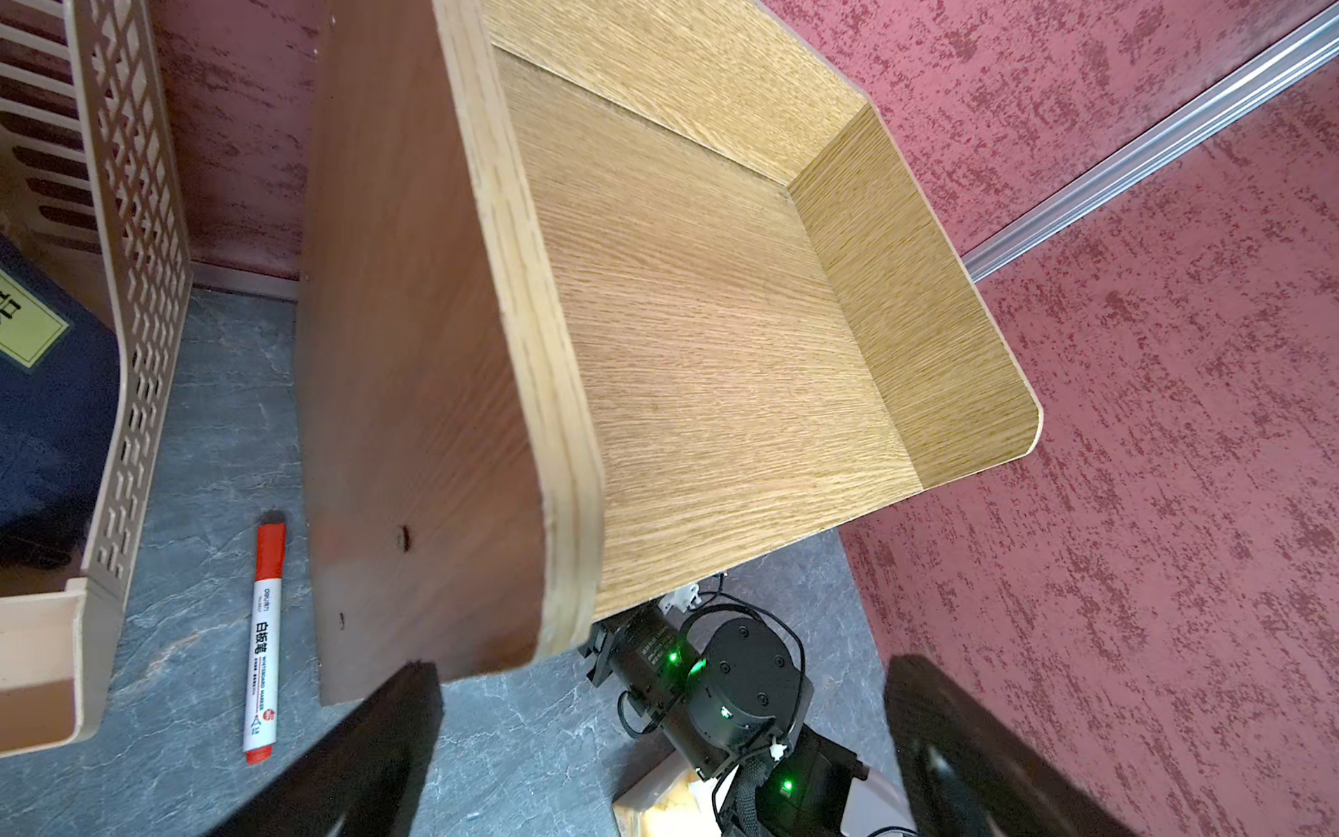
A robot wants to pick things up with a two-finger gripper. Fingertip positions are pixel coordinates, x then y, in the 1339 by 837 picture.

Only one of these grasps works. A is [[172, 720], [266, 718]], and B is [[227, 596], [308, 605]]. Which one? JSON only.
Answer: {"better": "B", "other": "finger_hits_object"}

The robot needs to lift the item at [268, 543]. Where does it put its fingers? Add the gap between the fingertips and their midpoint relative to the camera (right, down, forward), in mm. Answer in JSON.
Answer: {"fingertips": [[229, 643], [301, 630]], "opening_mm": 39, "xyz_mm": [-282, 147, 333]}

